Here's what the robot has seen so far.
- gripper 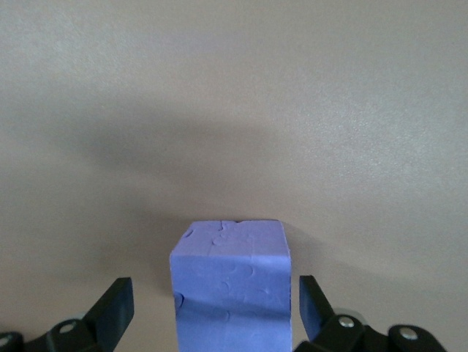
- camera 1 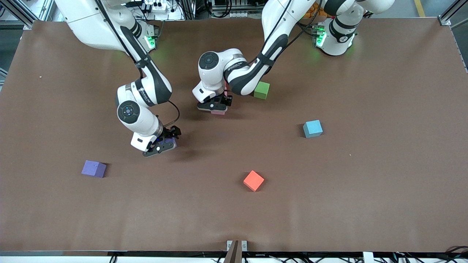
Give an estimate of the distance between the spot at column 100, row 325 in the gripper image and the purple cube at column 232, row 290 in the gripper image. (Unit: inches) 2.3 inches
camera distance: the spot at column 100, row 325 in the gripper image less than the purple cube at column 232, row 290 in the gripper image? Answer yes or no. yes
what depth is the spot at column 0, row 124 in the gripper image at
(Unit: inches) 7.4 inches
